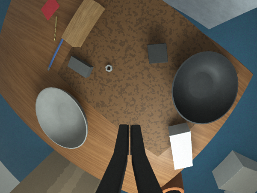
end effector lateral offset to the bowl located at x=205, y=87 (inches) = right: 7.2
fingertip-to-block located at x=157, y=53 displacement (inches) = right: 2.2, up: 0.4, forward: 7.8
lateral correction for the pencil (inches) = left: 8.7
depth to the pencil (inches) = 13.8
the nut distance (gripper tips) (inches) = 9.9
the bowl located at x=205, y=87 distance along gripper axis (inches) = 7.6
